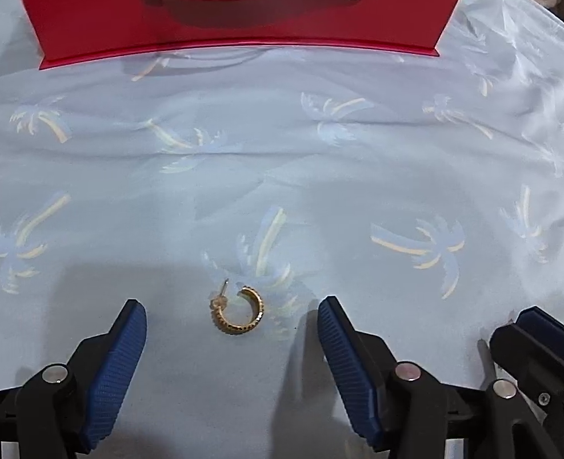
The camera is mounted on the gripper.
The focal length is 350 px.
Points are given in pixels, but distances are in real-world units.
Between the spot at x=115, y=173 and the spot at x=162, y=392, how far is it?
0.103m

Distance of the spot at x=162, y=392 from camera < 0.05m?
no

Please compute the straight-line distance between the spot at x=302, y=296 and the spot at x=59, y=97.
0.188m

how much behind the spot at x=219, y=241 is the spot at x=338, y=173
0.028m

